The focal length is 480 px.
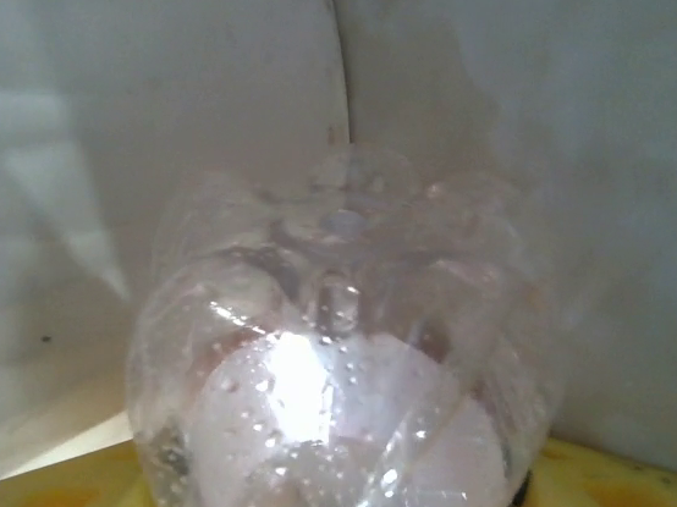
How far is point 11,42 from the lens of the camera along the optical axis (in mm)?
65

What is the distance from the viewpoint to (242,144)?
0.090 metres

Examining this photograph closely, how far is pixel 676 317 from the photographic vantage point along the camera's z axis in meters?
0.065

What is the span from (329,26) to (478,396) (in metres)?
0.078

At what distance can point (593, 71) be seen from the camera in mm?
67

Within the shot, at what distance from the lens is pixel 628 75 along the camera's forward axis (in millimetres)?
64

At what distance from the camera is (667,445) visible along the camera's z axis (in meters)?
0.069

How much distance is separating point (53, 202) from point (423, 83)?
0.215 feet

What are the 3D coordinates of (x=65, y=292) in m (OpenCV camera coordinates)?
(-0.043, 0.006, 0.075)

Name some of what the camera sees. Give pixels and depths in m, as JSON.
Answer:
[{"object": "bin wall", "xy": [534, 120], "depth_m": 0.075}]

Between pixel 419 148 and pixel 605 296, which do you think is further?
pixel 419 148

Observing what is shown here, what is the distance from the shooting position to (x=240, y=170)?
0.297 feet

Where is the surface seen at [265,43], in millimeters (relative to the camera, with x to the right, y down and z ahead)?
(-14, -39, 91)

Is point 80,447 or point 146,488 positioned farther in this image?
point 80,447

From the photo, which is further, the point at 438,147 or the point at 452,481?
the point at 438,147

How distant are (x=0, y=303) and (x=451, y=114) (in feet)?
0.257

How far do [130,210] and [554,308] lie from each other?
2.81 inches

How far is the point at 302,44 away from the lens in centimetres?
9.6
